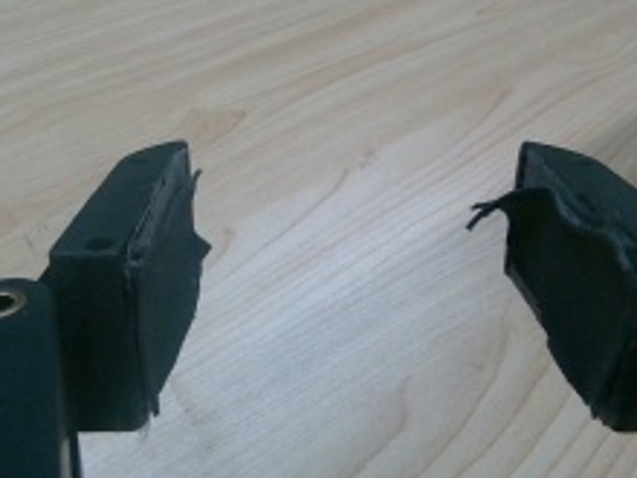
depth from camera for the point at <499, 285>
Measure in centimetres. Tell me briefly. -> Along the camera's viewing axis, the point at <499, 285> is 26.0 centimetres out.
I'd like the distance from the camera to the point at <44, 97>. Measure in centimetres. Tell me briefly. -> Seen from the camera, the point at <44, 97> lies at a depth of 31.5 centimetres.
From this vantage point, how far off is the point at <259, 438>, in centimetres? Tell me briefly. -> The point at <259, 438> is at a depth of 21.6 centimetres.
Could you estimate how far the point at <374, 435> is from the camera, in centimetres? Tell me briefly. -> The range from the camera to the point at <374, 435> is 21.9 centimetres.
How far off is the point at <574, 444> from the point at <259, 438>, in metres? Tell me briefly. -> Taking depth into account, the point at <259, 438> and the point at <574, 444> are 0.109 metres apart.
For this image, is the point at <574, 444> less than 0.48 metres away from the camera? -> yep
